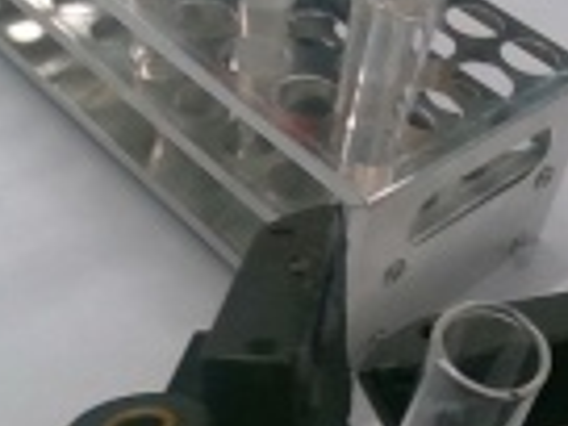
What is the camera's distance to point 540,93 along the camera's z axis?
0.258 m

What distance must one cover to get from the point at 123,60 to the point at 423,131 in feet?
0.372

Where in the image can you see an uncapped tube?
(469,377)

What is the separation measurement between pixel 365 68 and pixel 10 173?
140mm

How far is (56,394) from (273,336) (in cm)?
19.3

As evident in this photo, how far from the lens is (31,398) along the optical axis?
258 mm

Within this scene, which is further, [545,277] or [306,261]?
[545,277]

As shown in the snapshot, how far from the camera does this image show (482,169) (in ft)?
0.829

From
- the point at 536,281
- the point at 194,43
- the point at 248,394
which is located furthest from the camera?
the point at 536,281

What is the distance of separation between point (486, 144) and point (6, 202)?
16.3 cm

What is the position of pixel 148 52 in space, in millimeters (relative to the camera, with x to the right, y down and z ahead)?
(-41, -50, 292)

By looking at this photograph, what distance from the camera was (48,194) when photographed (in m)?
0.319

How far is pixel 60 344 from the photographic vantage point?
0.273 meters

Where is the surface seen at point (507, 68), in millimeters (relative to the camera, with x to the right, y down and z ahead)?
(67, -43, 265)

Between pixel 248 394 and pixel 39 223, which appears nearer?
pixel 248 394

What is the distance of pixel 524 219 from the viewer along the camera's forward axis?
293 millimetres

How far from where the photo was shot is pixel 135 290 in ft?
0.952

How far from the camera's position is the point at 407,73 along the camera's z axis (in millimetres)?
254
